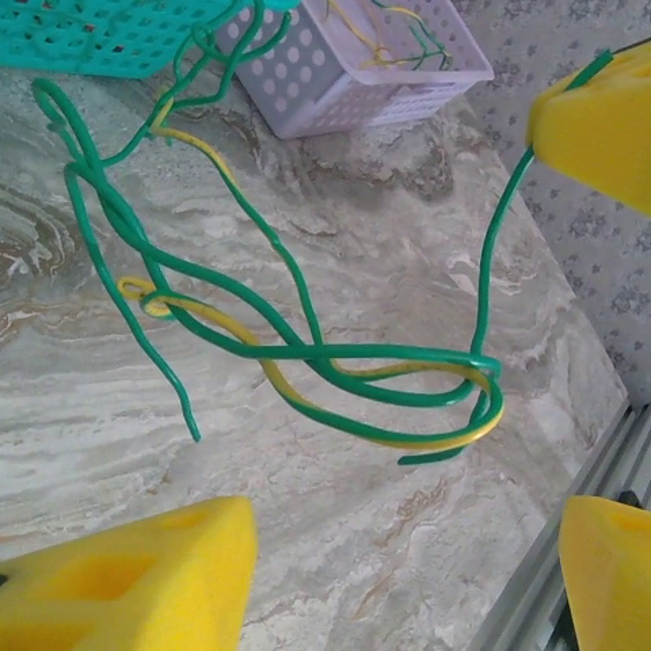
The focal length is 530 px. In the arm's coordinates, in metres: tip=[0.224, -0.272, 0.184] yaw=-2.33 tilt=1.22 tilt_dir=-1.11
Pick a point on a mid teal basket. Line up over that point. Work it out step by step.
Mid teal basket: at (90, 37)
Spot straight below the gripper: (91, 621)
Gap right in the picture ~ -0.094 m
Gap up in the picture ~ 0.227 m
Picture right, in the arm's axes = (cos(yaw), sin(yaw)) = (cos(-2.33), sin(-2.33)) = (-0.688, -0.725)
Picture up, in the arm's axes = (-sin(yaw), cos(yaw)) = (0.725, -0.688)
Move = gap right * picture right + gap up * picture up = -0.094 * (-0.688, -0.725) + 0.227 * (0.725, -0.688) = (0.229, -0.088) m
Goal = tip + move = (0.224, -0.272) + (0.229, -0.088) = (0.453, -0.360) m
Distance to move = sqrt(0.229**2 + (-0.088)**2) = 0.245 m
Lined up before the move (within 0.02 m)? 0.245 >= 0.02, so no
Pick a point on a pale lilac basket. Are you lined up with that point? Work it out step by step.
Pale lilac basket: at (309, 87)
Spot straight below the gripper: (91, 621)
Gap right in the picture ~ 0.014 m
Gap up in the picture ~ 0.301 m
Picture right, in the arm's axes = (cos(yaw), sin(yaw)) = (cos(-2.33), sin(-2.33)) = (-0.688, -0.725)
Picture up, in the arm's axes = (-sin(yaw), cos(yaw)) = (0.725, -0.688)
Move = gap right * picture right + gap up * picture up = 0.014 * (-0.688, -0.725) + 0.301 * (0.725, -0.688) = (0.209, -0.217) m
Goal = tip + move = (0.224, -0.272) + (0.209, -0.217) = (0.433, -0.489) m
Distance to move = sqrt(0.209**2 + (-0.217)**2) = 0.301 m
Lined up (within 0.02 m)? 0.301 >= 0.02, so no
